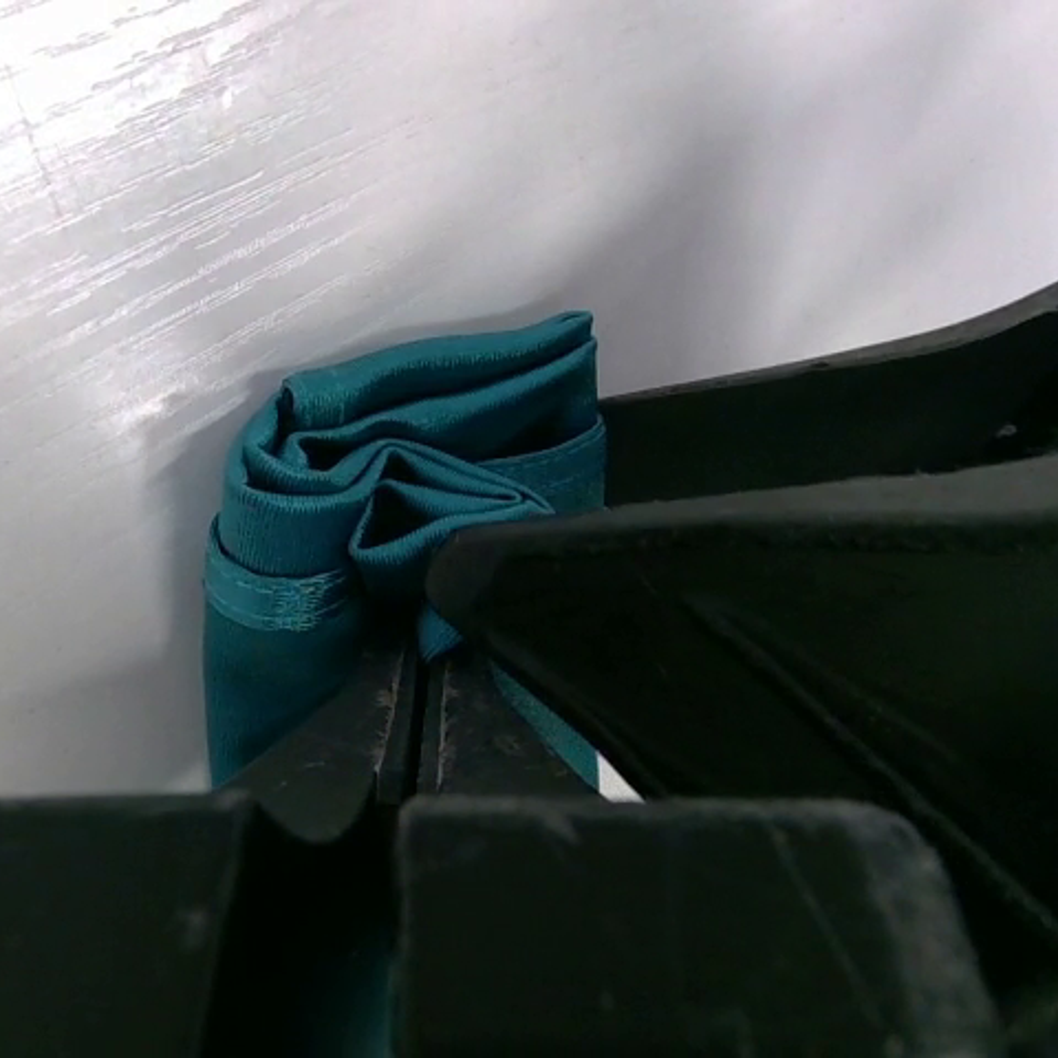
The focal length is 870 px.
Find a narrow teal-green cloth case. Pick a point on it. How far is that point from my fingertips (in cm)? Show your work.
Where the fingertips would meet: at (430, 635), depth ≈ 14.9 cm
Narrow teal-green cloth case: at (411, 441), depth ≈ 13.2 cm
Ahead = object depth - fingertip depth = 13.2 - 14.9 = -1.7 cm
Right of the fingertips ≈ -0.2 cm
Down from the fingertips ≈ -3.1 cm
Distance = sqrt(ahead^2 + right^2 + down^2) = sqrt((-1.7)^2 + (-0.2)^2 + (-3.1)^2) = 3.5 cm
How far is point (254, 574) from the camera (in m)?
0.12
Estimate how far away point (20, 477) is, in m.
0.11
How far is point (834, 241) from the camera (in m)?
0.20
